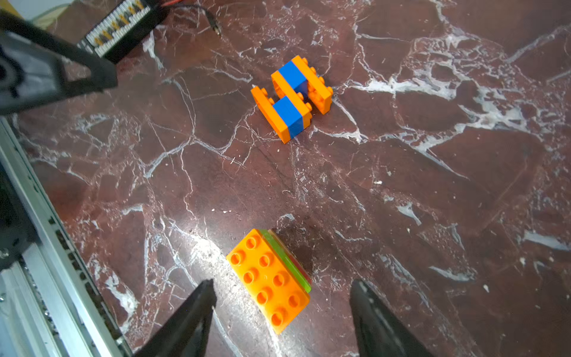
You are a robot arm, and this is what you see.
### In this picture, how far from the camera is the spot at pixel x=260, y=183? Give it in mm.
239mm

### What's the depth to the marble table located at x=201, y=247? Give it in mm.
233mm

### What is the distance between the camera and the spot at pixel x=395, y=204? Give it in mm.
210mm

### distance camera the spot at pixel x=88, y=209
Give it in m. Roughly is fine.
0.27m

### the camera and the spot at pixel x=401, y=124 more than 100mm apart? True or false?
true

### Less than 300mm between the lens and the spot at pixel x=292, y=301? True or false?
true

